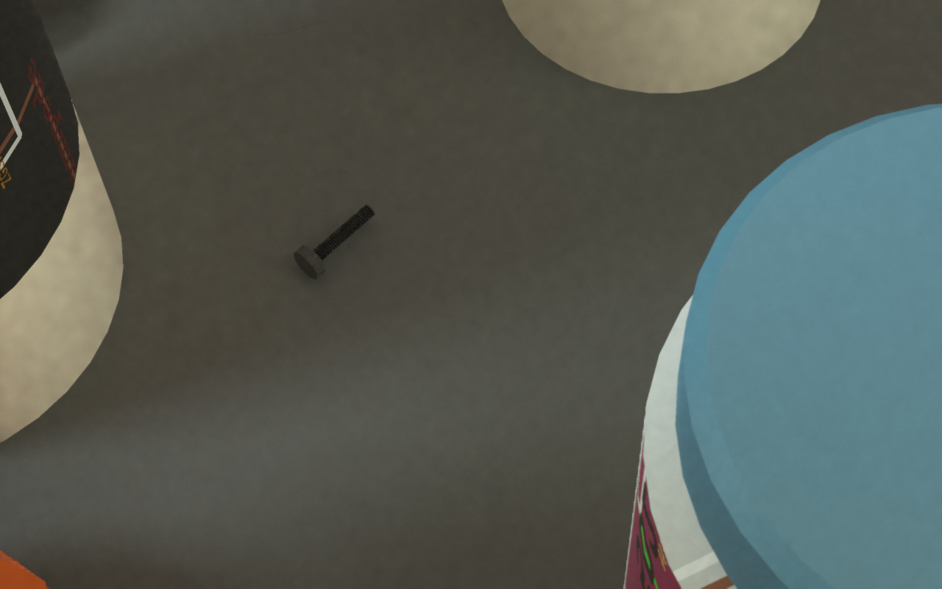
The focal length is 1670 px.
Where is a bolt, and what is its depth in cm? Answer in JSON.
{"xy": [316, 255], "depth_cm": 34.1}
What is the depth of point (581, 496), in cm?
31.9
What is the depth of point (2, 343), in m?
0.308
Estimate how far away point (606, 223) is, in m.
0.351
